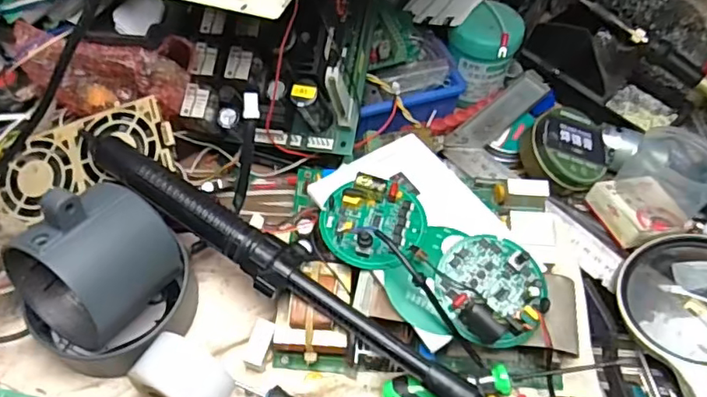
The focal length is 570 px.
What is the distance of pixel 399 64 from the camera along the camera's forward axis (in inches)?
19.40

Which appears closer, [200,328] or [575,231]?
[200,328]

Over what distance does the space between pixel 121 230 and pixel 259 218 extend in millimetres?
95

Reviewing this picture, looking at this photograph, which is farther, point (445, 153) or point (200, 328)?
point (445, 153)

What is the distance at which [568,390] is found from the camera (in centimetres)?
37.8

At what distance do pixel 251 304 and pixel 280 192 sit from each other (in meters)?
0.11

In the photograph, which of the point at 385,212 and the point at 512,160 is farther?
the point at 512,160

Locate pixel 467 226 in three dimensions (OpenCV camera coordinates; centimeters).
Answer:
(8.0, 2.0, 41.0)

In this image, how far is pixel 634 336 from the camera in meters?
0.41

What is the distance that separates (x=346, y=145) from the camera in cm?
44.4

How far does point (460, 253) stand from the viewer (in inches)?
14.99

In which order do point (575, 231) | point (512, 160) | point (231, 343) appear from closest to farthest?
point (231, 343), point (575, 231), point (512, 160)

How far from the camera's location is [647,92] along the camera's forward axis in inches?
21.90

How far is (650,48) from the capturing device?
1.649 ft

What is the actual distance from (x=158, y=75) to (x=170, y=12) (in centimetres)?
4.5

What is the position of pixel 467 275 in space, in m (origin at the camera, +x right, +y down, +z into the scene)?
(0.073, 0.050, 0.375)

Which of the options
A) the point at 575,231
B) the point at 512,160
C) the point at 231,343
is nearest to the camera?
the point at 231,343

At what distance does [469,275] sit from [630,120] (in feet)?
0.87

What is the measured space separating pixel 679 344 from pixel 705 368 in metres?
0.05

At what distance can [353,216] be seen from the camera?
0.40 meters

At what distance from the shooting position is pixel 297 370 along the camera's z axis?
0.39 metres

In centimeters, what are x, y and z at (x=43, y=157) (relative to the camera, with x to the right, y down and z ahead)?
(-23.4, -3.1, 42.3)

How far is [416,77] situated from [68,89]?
0.891ft
